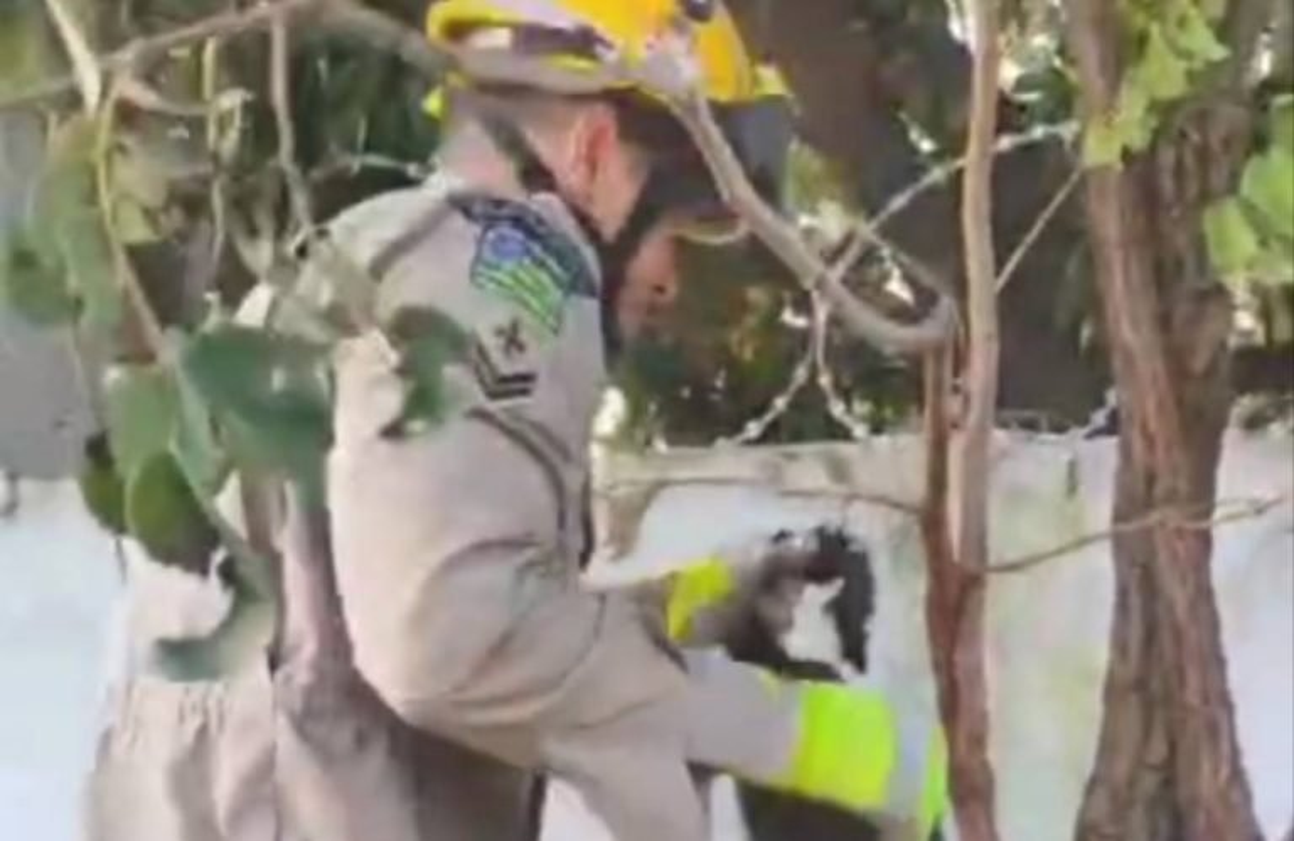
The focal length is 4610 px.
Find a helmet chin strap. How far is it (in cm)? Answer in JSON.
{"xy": [602, 245], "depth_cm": 285.8}
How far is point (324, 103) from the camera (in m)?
2.834
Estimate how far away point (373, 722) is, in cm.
286.5
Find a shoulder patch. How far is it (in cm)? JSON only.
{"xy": [526, 260], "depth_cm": 273.3}
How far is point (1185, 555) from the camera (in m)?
2.807
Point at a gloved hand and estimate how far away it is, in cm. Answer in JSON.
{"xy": [750, 583], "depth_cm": 308.3}
